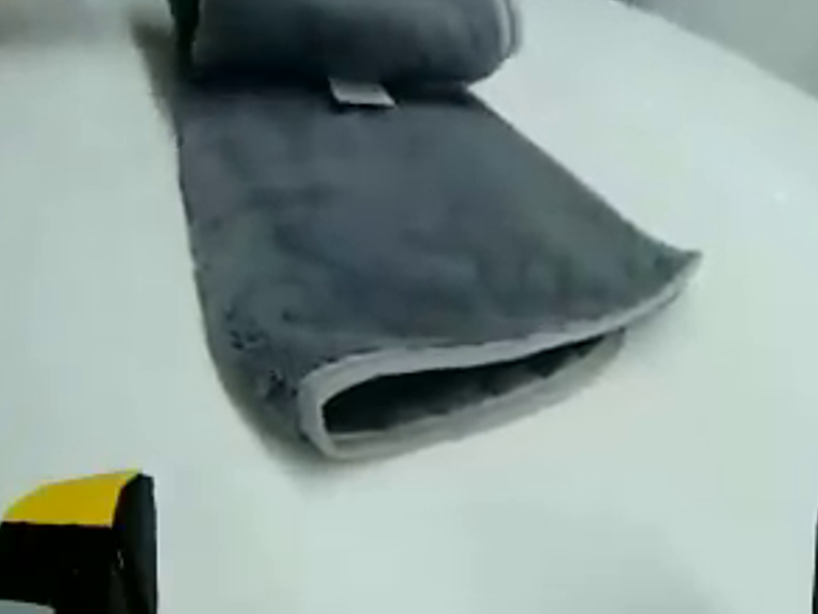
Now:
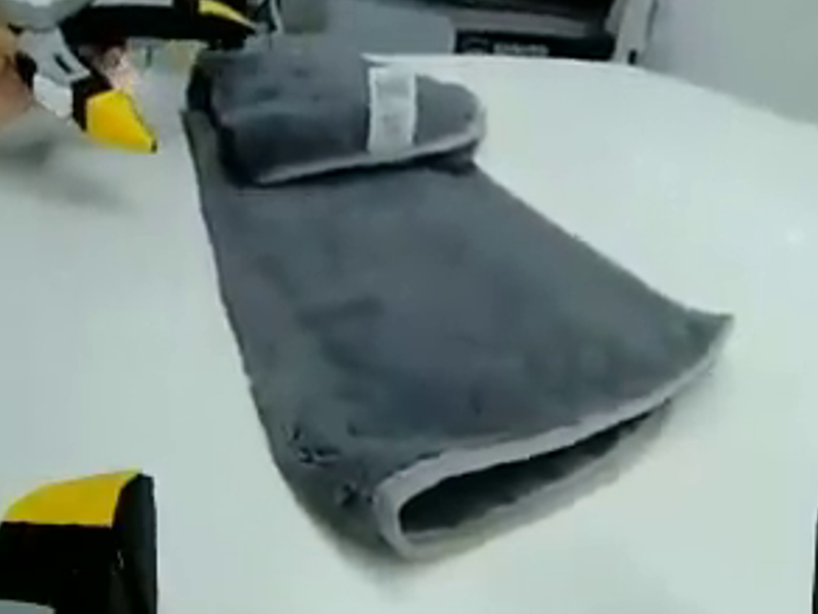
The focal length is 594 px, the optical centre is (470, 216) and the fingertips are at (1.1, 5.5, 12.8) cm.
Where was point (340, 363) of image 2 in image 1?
[286, 248]
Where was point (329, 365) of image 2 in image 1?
[274, 250]
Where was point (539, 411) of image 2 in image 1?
[485, 320]
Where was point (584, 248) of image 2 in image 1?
[552, 164]
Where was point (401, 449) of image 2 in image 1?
[334, 342]
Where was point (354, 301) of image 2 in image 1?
[308, 188]
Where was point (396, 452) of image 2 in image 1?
[327, 344]
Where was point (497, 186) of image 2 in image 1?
[469, 93]
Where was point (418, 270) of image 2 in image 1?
[377, 163]
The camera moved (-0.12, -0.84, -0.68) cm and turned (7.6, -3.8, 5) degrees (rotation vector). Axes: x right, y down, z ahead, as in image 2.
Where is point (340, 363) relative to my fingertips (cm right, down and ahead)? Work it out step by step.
Match in image 1: (286, 248)
Lens distortion: too large to triangulate
Depth: about 19.9 cm
Right of the camera: about -4.5 cm
Down from the camera: about 5.1 cm
Offset = (right, down, depth) - fingertips = (-4.5, 5.1, 19.9) - (1.1, 5.5, 12.8) = (-5.6, -0.4, 7.1) cm
Between the fingers? no
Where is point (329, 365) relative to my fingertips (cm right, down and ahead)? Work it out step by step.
Match in image 1: (274, 250)
Lens distortion: too large to triangulate
Depth: about 19.7 cm
Right of the camera: about -4.9 cm
Down from the camera: about 5.2 cm
Offset = (right, down, depth) - fingertips = (-4.9, 5.2, 19.7) - (1.1, 5.5, 12.8) = (-6.0, -0.3, 6.9) cm
Between the fingers? no
